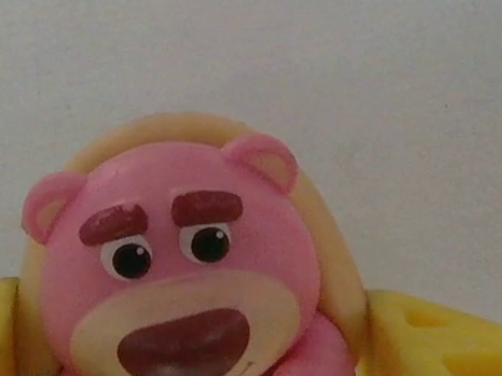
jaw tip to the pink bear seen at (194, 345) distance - 24 millimetres
